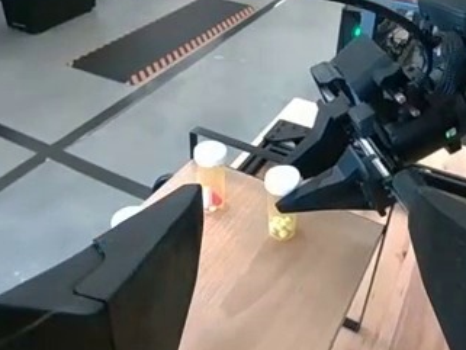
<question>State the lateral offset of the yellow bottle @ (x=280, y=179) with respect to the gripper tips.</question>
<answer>To line the gripper up with the yellow bottle @ (x=280, y=179), it needs to move 0.2 inches to the left.</answer>
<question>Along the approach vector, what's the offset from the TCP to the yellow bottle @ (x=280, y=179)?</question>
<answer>The gripper's remaining advance to be level with the yellow bottle @ (x=280, y=179) is 9.0 inches.</answer>
